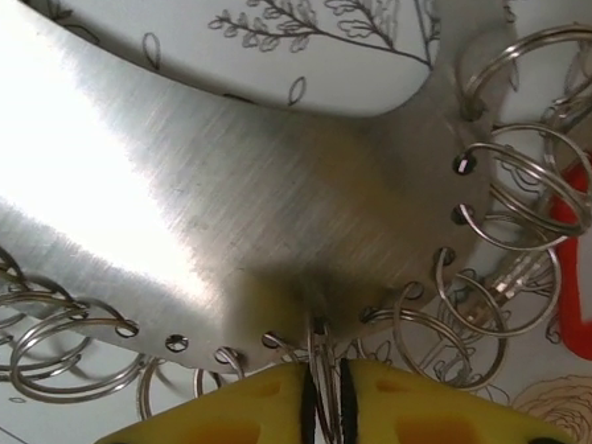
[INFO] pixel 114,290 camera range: 0.100 meters
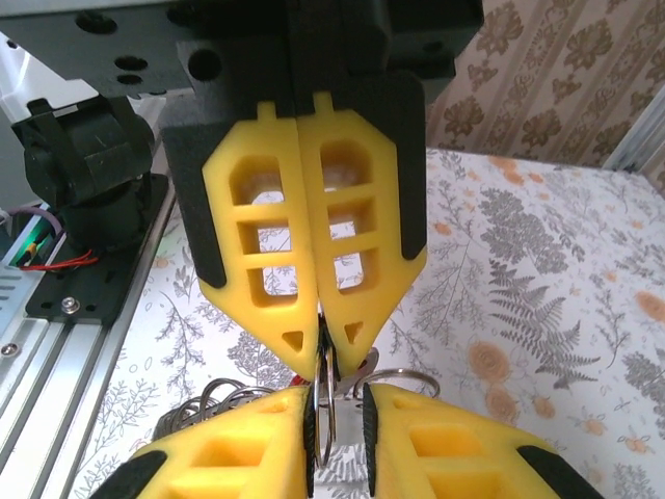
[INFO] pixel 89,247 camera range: 0.371 meters
